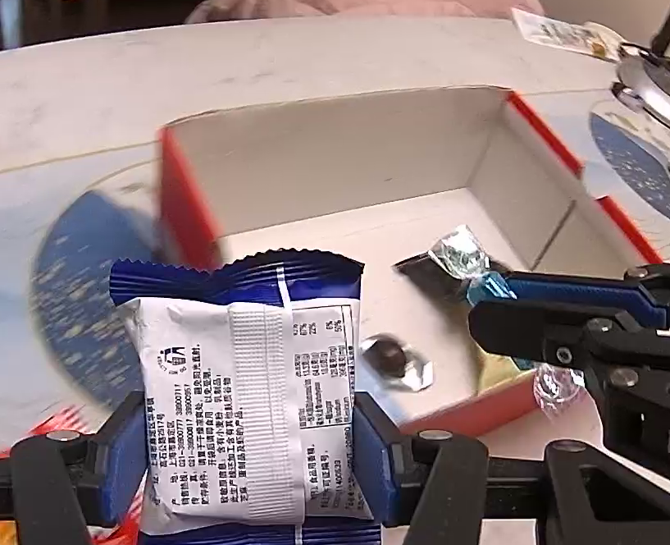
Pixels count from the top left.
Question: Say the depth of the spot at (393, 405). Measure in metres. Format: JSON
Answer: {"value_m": 0.372}

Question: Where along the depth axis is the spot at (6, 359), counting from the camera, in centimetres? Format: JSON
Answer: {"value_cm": 33.1}

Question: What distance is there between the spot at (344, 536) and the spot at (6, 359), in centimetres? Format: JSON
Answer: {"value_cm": 27.7}

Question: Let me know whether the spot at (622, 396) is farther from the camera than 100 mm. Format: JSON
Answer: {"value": true}

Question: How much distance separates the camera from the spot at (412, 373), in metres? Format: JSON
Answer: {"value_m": 0.391}

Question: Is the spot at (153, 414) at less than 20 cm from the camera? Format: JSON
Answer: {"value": true}

